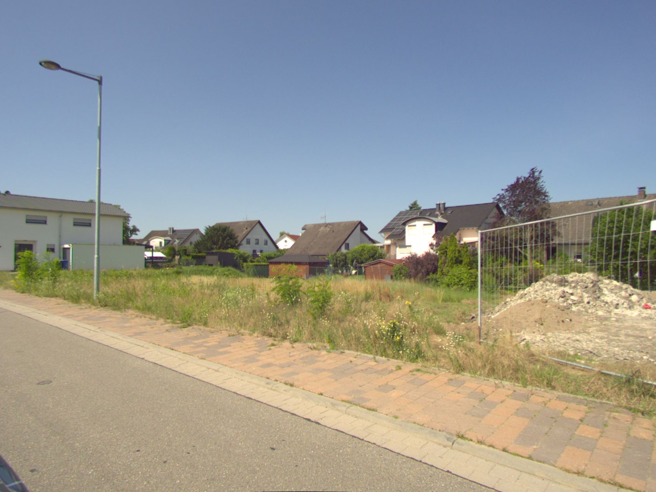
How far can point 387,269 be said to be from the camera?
3907 cm

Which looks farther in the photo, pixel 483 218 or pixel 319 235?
pixel 319 235

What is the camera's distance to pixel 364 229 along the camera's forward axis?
7339 cm

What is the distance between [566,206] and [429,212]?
18440 mm

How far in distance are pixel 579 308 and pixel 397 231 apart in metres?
50.6

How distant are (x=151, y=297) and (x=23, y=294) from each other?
785 cm

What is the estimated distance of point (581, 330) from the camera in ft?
28.7

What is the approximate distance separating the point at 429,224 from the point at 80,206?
1698 inches

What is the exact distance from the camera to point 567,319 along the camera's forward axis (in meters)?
9.58

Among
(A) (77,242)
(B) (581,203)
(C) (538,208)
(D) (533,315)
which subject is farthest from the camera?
(B) (581,203)

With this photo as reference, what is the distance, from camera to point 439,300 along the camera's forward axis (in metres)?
24.6

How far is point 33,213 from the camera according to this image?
36.6 metres

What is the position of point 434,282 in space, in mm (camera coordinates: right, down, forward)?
(8804, 2972, 34518)

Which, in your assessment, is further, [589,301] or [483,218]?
[483,218]

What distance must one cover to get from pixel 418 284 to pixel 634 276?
13.1m

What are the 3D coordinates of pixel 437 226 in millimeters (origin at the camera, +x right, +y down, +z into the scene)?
(14965, -2580, 57043)

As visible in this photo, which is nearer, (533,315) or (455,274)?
(533,315)

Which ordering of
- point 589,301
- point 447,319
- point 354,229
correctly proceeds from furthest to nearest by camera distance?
point 354,229 > point 447,319 > point 589,301

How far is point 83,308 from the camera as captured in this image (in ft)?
34.1

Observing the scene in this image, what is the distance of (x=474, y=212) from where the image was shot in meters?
58.1

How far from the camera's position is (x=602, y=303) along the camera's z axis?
1234 centimetres

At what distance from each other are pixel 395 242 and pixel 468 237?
10.5 m

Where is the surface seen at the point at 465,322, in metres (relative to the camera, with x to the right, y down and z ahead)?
(5.69, 3.09, 17.38)
